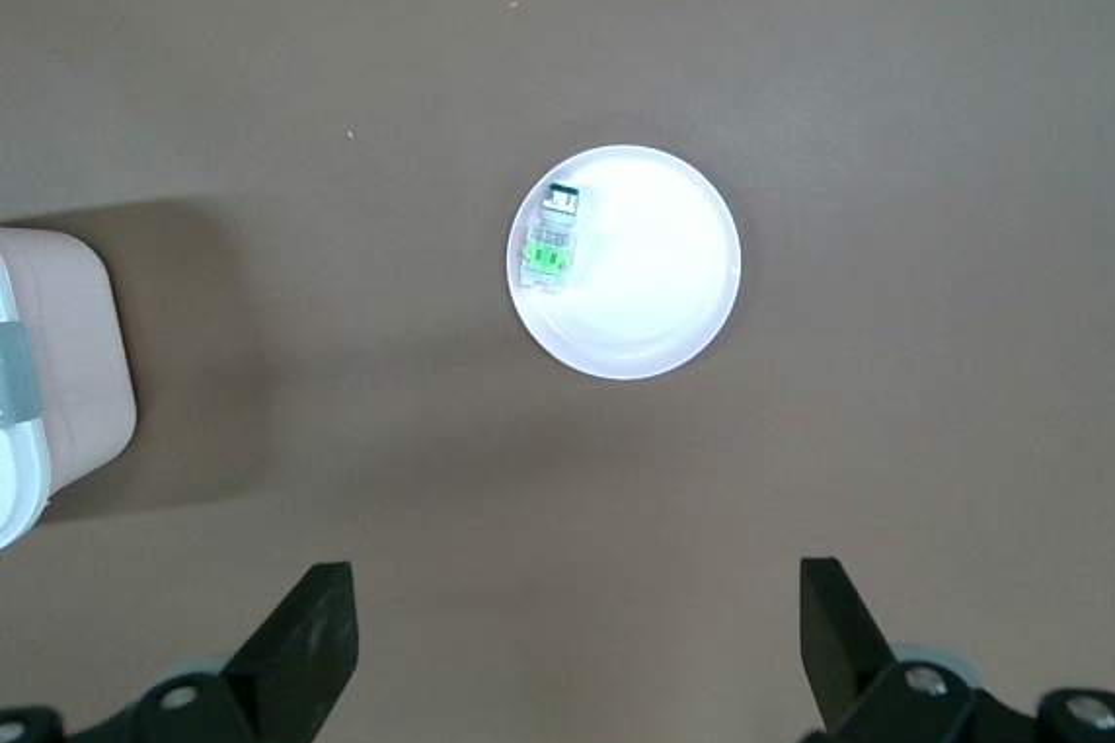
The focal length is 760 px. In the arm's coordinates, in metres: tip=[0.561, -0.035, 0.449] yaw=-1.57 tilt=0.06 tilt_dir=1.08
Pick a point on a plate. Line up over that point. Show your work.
Plate: at (638, 297)
Spot straight below the gripper: (637, 323)
Offset right in the picture ≈ 0.001 m
Offset up in the picture ≈ 0.021 m
Picture right, in the arm's axes = (cos(yaw), sin(yaw)) = (cos(-1.57), sin(-1.57)) = (0.001, -1.000)
Picture up, in the arm's axes = (-sin(yaw), cos(yaw)) = (1.000, 0.001)
Move = offset right × picture right + offset up × picture up = 0.001 × (0.001, -1.000) + 0.021 × (1.000, 0.001) = (0.021, -0.001) m
Target = tip + move = (0.561, -0.035) + (0.021, -0.001) = (0.582, -0.036) m
Length of the move = √(0.021² + (-0.001)²) = 0.021 m
Lined up before the move (within 0.02 m)? 0.021 ≥ 0.02, so no
